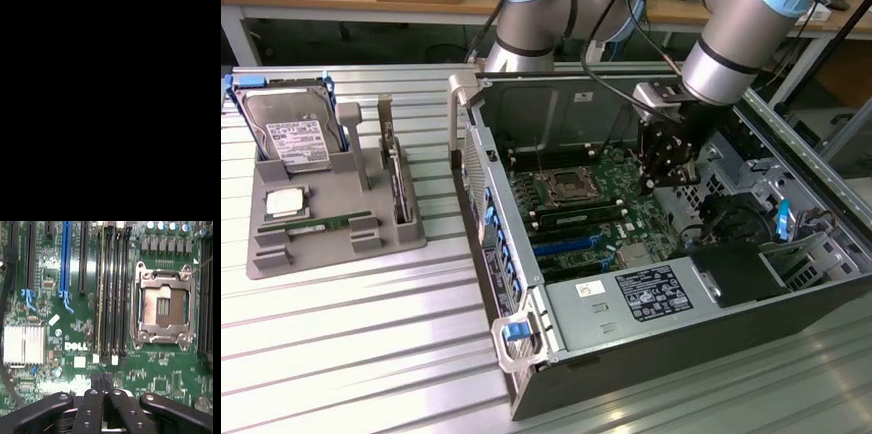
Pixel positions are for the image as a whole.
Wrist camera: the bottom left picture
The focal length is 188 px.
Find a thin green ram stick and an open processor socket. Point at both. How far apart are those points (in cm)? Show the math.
Thin green ram stick: at (99, 296), depth ≈ 21.7 cm
Open processor socket: at (163, 305), depth ≈ 21.9 cm
Offset across the image ≈ 7.6 cm
Depth offset = 21.9 − 21.7 = 0.2 cm
Straight-line distance = √(offset across the image² + depth offset²) = √(7.6² + 0.2²) = 7.6 cm
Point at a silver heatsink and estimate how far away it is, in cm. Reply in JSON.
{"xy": [23, 344], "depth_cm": 21.1}
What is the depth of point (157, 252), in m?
0.22
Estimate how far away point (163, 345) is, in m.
0.22
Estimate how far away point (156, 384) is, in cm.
22.0
